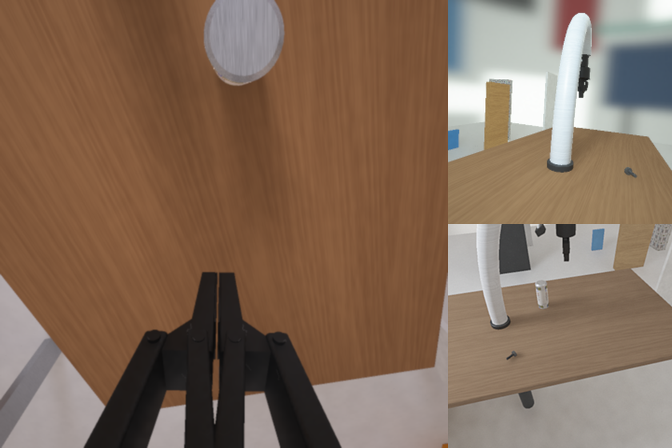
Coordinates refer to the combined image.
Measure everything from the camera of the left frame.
To get the can located at (x=243, y=38) straight ahead of the gripper, up or down in its camera view?

Up

Test item: indicate whether the can located at (x=243, y=38) is located left or right of the gripper.

Right

Robot, how far forward along the tool axis is the can located at (x=243, y=38) from your fingertips in inches? Spell it out.

Four inches

